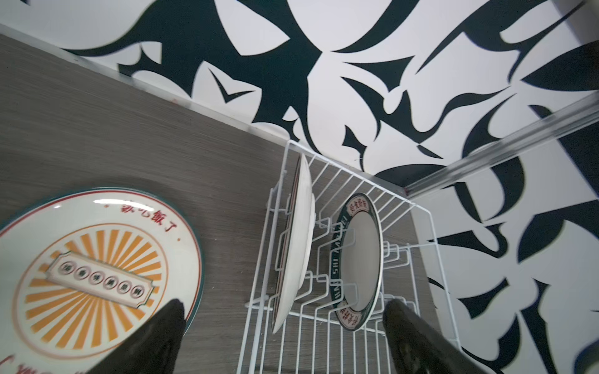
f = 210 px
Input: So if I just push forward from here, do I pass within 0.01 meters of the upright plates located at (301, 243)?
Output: No.
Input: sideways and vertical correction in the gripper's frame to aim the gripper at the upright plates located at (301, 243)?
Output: Right 0.005 meters / down 0.031 meters.
